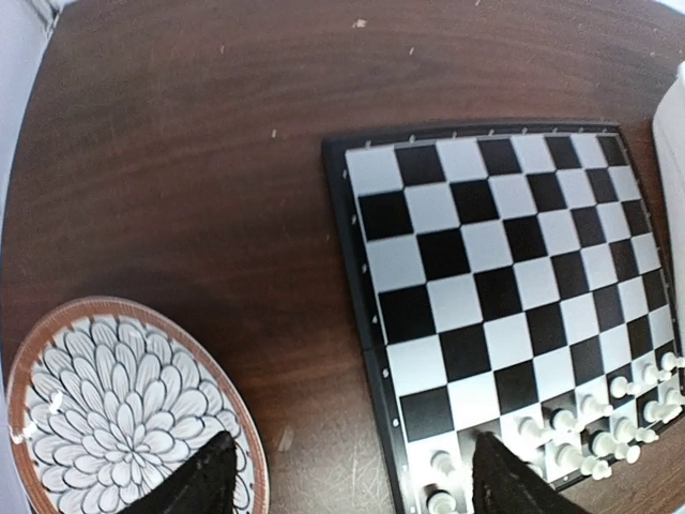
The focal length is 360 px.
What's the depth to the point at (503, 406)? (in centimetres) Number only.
20.8
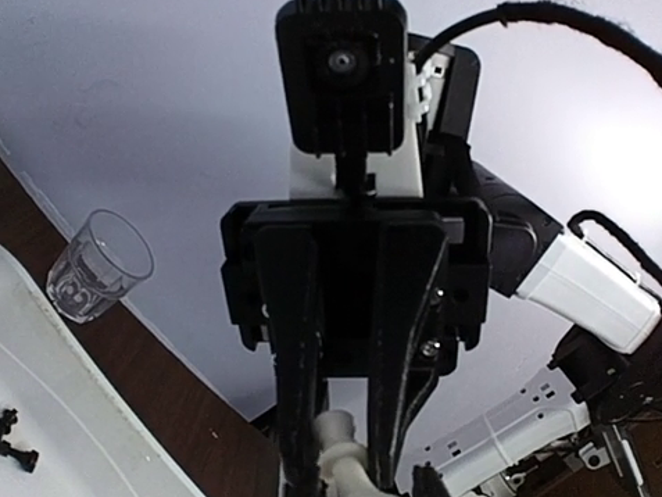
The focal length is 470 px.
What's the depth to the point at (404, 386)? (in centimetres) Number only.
11.4
